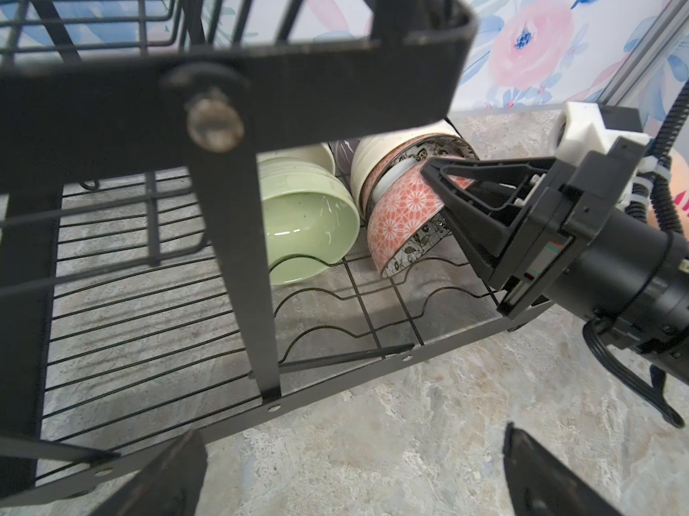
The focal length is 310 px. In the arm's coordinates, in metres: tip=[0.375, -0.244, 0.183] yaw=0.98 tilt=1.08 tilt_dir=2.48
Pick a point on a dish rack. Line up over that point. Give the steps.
Dish rack: pixel (110, 106)
Going straight down, the gripper lands at: (330, 473)
Offset right in the image ≈ -0.044 m
Offset up in the image ≈ 0.030 m
Image right, in the arm's axes = (cos(yaw), sin(yaw)) = (cos(0.98), sin(0.98)) = (0.557, 0.830)
Image up, in the arm's axes = (-sin(yaw), cos(yaw)) = (-0.830, 0.557)
Move = offset right × image right + offset up × image up = -0.044 × (0.557, 0.830) + 0.030 × (-0.830, 0.557) = (-0.049, -0.020) m
New position = tip + move = (0.375, -0.244) + (-0.049, -0.020) = (0.326, -0.264) m
Distance to move = √((-0.049)² + (-0.020)²) = 0.053 m
Lined up already (within 0.02 m)? 0.053 ≥ 0.02, so no
